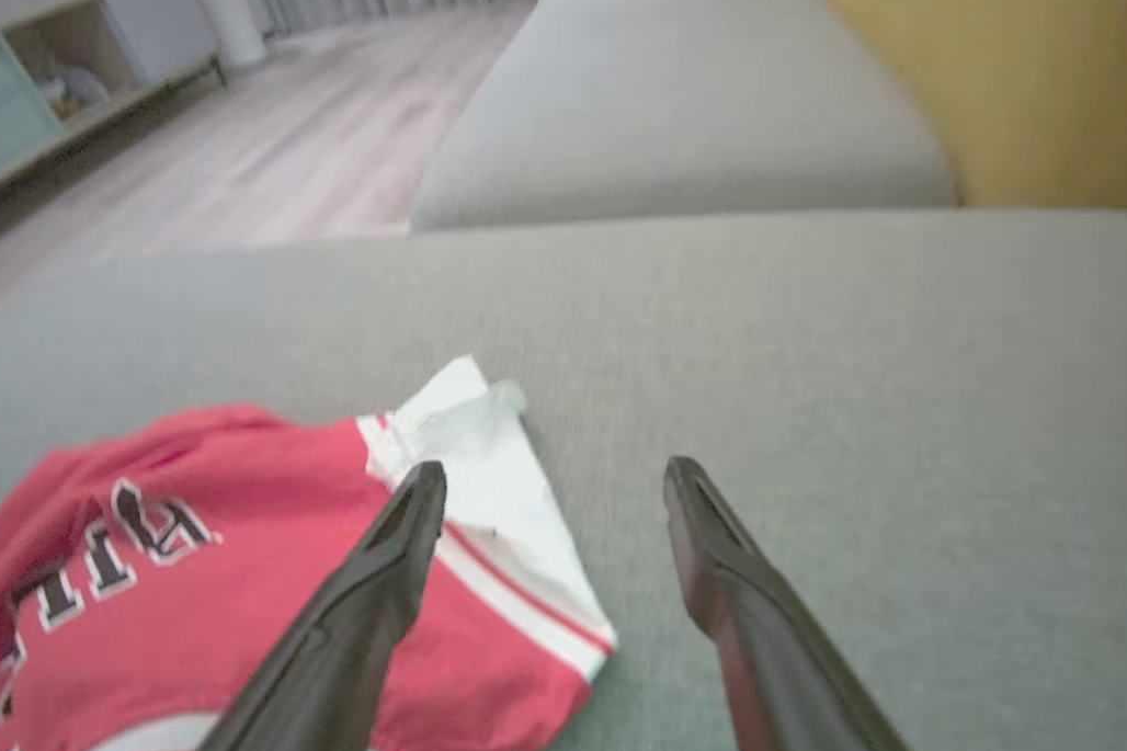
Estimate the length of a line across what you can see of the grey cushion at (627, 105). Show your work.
True size ≈ 49.5 cm
Endpoints: (464, 113), (901, 93)
Apparent size = √((901 - 464)² + (113 - 93)²) = 437 px
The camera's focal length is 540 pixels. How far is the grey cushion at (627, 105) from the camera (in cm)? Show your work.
Distance = focal length × true size / apparent size = 540 × 49.5 / 437 = 61.2 cm
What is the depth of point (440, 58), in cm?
225.6
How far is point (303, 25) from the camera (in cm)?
319.5
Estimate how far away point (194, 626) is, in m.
0.164
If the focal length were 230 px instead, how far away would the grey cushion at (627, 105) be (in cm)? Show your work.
Distance = focal length × true size / apparent size = 230 × 49.5 / 437 = 26.1 cm
